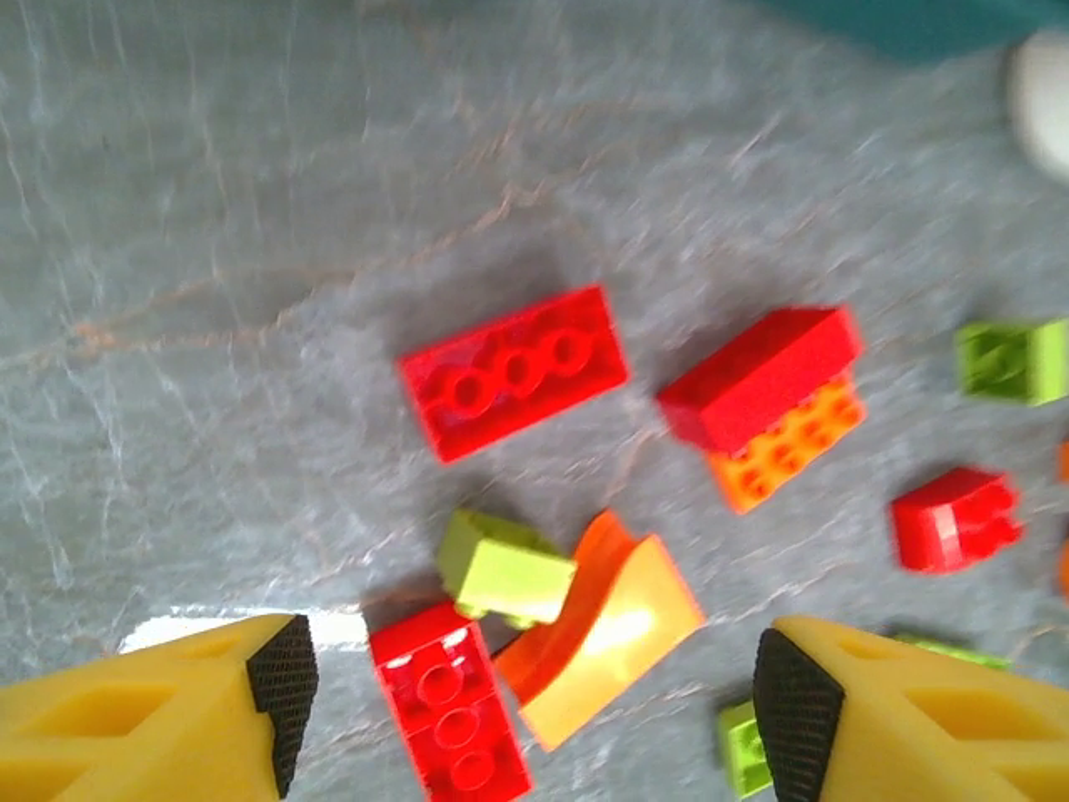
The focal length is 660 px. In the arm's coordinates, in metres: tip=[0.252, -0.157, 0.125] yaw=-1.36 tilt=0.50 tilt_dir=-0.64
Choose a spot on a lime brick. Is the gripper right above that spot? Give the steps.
Lime brick: at (737, 722)
Spot straight below the gripper: (393, 471)
Offset right in the picture ≈ 0.125 m
Offset up in the picture ≈ -0.110 m
Picture right, in the arm's axes = (cos(yaw), sin(yaw)) = (cos(-1.36), sin(-1.36)) = (0.209, -0.978)
Picture up, in the arm's axes = (-sin(yaw), cos(yaw)) = (0.978, 0.209)
Move = offset right * picture right + offset up * picture up = 0.125 * (0.209, -0.978) + (-0.110) * (0.978, 0.209) = (-0.081, -0.145) m
Target = tip + move = (0.252, -0.157) + (-0.081, -0.145) = (0.171, -0.302) m
Distance to move = sqrt((-0.081)^2 + (-0.145)^2) = 0.166 m
Lined up (within 0.02 m)? 0.166 >= 0.02, so no
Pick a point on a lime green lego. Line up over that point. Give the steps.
Lime green lego: at (498, 567)
Spot straight below the gripper: (393, 471)
Offset right in the picture ≈ 0.024 m
Offset up in the picture ≈ -0.023 m
Picture right, in the arm's axes = (cos(yaw), sin(yaw)) = (cos(-1.36), sin(-1.36)) = (0.209, -0.978)
Picture up, in the arm's axes = (-sin(yaw), cos(yaw)) = (0.978, 0.209)
Move = offset right * picture right + offset up * picture up = 0.024 * (0.209, -0.978) + (-0.023) * (0.978, 0.209) = (-0.017, -0.028) m
Target = tip + move = (0.252, -0.157) + (-0.017, -0.028) = (0.235, -0.185) m
Distance to move = sqrt((-0.017)^2 + (-0.028)^2) = 0.033 m
Lined up before the move (within 0.02 m)? 0.033 >= 0.02, so no
